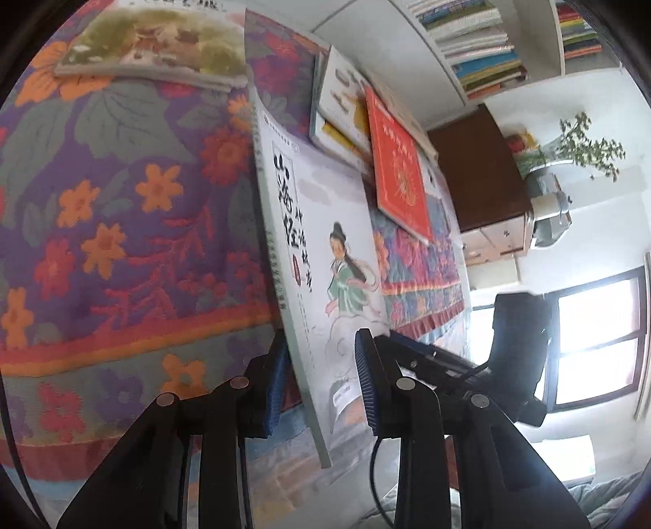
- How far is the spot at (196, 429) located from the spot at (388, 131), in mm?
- 382 mm.
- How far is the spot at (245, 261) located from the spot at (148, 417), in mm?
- 105 mm.
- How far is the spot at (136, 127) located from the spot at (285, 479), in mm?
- 246 mm.
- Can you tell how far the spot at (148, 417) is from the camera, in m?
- 0.054 m.
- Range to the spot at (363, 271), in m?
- 0.222 m.
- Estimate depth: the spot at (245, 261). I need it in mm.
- 145 mm.
